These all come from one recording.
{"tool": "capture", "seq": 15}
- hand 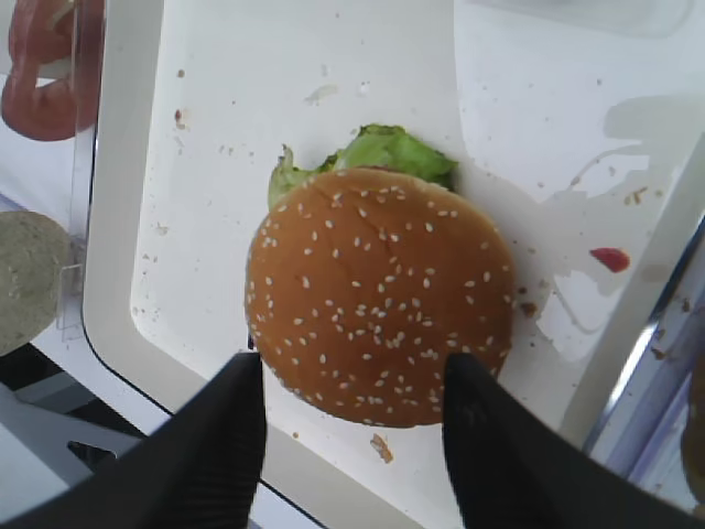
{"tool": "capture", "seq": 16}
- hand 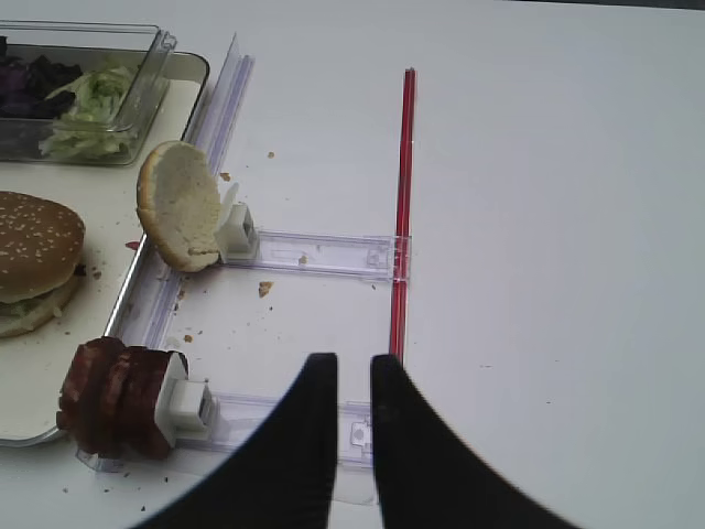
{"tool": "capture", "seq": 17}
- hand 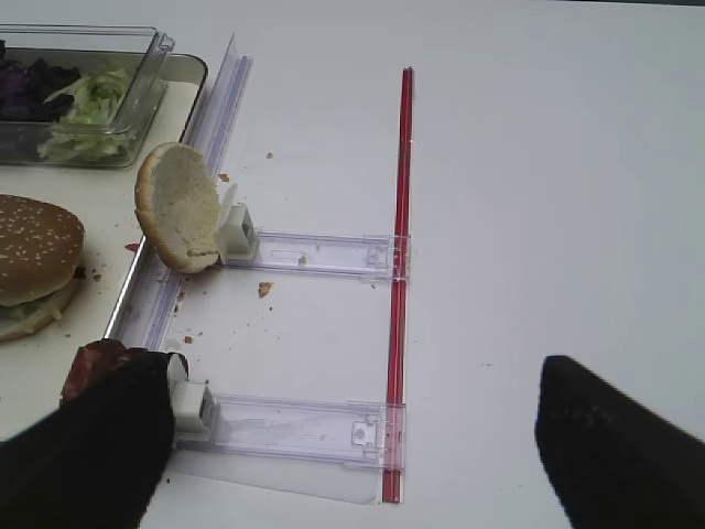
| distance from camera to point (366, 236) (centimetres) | 41.7 |
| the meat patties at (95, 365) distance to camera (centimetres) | 28.3 |
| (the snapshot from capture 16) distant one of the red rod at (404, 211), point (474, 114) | point (474, 114) |
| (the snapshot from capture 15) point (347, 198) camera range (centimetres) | 16.4 |
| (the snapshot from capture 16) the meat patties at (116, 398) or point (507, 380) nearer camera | meat patties at (116, 398) |
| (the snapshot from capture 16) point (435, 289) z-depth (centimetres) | 39.0 |
